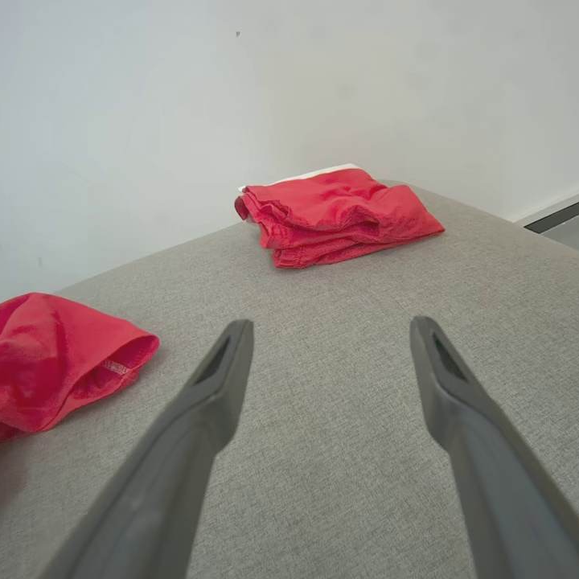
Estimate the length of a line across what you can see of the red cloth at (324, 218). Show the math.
Physical size ≈ 14.1 cm
Endpoints: (260, 230), (419, 201)
Size in pixels = √((419 - 260)² + (230 - 201)²) = 162 px
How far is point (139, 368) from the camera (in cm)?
25.7
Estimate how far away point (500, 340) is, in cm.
24.5
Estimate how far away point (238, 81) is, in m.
0.560
